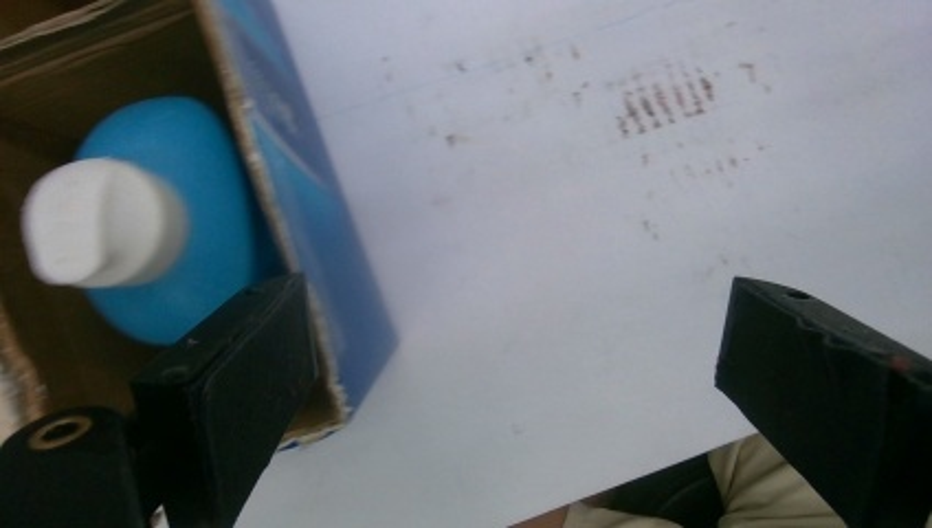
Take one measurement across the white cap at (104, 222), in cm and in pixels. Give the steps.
Physical span ≈ 3.4 cm
Edge pixels: (104, 159), (104, 284)
Span in pixels = 284 − 159 = 125 px
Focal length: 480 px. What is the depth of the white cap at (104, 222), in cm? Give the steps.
Distance = focal length × physical span ÷ span in pixels = 480 × 3.4 ÷ 125 = 13.1 cm
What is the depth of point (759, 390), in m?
0.084
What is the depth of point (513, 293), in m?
0.323
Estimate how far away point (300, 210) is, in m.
0.180
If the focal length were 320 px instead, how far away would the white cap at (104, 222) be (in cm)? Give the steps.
Distance = focal length × physical span ÷ span in pixels = 320 × 3.4 ÷ 125 = 8.7 cm
